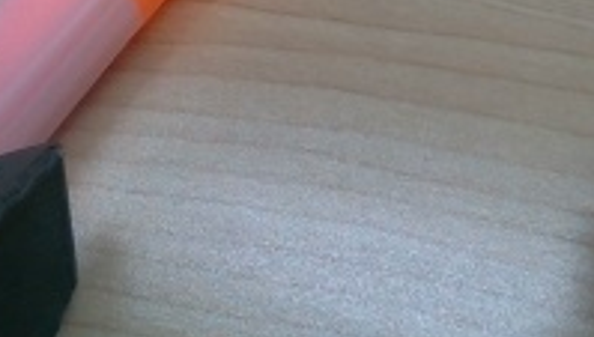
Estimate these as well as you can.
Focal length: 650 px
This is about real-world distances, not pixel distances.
Measure the spot at 589,108 to the spot at 37,326, straight line.
9.4 cm
Please tell me the depth of the spot at 389,10 as seen from the camera.
12.2 cm
which one closer to camera, the spot at 37,326 or the spot at 377,219?
the spot at 37,326
What distance is the spot at 538,13 from the camera at?
12.1 cm
Give the depth of the spot at 105,105 relative to the camera.
11.4 cm
How far is the spot at 538,13 located from the spot at 302,231?
6.2 cm
Under 23 cm from the camera, the spot at 589,108? Answer yes or no.
yes
